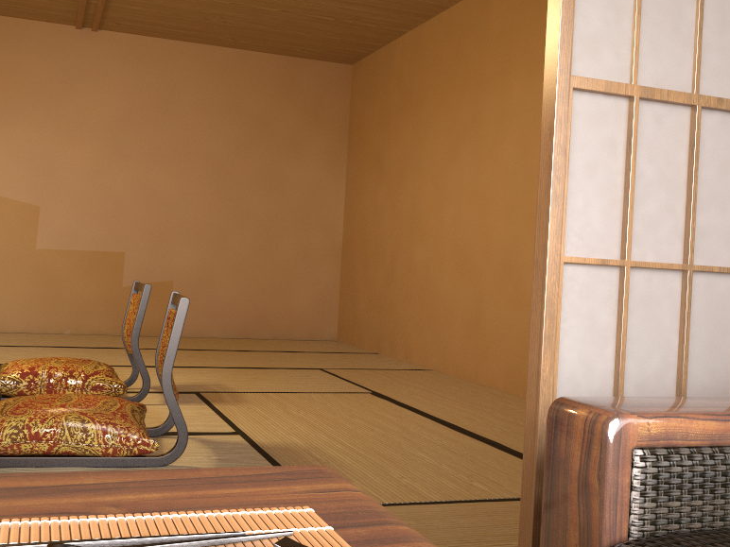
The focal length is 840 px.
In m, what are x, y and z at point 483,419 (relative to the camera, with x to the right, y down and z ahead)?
(0.55, 0.68, 3.92)

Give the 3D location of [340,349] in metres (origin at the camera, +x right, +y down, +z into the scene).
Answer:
(-0.20, 0.62, 6.84)

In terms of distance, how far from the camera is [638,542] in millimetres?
903

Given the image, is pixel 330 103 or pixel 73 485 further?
pixel 330 103

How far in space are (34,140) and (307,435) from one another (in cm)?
440

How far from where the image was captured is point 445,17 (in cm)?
584

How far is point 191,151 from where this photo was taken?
7.04 metres

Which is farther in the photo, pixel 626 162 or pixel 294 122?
pixel 294 122

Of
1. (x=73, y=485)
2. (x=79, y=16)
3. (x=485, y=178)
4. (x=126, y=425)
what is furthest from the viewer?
(x=79, y=16)

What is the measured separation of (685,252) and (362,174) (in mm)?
5761

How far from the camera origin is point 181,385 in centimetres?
436

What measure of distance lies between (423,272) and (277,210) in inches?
74.1

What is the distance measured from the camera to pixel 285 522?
1.80 feet

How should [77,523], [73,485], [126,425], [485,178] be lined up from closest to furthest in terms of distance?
[77,523] → [73,485] → [126,425] → [485,178]

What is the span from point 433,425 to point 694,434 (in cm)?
277

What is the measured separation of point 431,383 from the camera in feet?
16.7

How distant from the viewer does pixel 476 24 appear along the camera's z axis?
5.42 meters

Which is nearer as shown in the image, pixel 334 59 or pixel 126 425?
pixel 126 425

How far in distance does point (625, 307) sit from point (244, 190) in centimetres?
601

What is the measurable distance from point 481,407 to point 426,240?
6.28 ft

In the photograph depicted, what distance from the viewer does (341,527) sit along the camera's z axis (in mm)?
552

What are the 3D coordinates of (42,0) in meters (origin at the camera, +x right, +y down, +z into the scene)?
(-2.37, -2.00, 6.01)

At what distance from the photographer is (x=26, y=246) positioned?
6.58 metres
